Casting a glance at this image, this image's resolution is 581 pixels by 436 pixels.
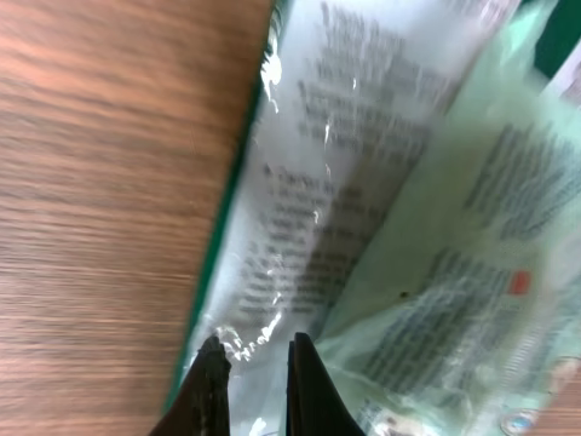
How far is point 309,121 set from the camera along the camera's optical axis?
0.099 meters

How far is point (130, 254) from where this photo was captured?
0.098 metres

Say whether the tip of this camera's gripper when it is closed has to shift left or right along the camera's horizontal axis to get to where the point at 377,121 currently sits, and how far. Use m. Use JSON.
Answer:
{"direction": "right", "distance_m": 0.029}

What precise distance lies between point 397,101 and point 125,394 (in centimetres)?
11.3

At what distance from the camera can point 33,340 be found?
9.8 centimetres

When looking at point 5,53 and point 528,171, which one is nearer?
point 5,53

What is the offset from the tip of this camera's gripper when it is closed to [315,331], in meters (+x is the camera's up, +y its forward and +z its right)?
(-0.001, 0.028, 0.014)

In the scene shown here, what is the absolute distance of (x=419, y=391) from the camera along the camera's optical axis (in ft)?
0.480

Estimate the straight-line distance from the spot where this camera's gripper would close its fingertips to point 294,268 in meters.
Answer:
0.028

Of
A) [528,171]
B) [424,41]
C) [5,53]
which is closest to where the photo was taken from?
[5,53]

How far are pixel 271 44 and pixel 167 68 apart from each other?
0.079 ft

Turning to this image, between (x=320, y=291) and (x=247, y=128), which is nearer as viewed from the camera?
(x=247, y=128)

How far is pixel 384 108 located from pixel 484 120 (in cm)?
3.3

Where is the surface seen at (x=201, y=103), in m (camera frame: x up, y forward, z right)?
(0.026, 0.090, -0.021)

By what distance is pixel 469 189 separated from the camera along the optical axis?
12.2cm

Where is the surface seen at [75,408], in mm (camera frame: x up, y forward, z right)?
(-55, 109, -62)

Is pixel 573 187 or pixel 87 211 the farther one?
pixel 573 187

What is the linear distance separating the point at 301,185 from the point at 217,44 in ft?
0.132

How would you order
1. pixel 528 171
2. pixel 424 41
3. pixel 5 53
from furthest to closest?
pixel 528 171, pixel 424 41, pixel 5 53

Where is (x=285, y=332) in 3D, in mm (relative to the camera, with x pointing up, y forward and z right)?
(-35, 119, -2)

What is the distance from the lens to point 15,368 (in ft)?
0.326

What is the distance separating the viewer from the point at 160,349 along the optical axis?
0.360ft

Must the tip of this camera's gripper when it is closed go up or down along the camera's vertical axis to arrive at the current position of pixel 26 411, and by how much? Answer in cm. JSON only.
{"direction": "down", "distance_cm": 2.0}

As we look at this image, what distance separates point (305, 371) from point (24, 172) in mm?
74

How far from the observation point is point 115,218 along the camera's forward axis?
0.306 feet

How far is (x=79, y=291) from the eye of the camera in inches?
3.82
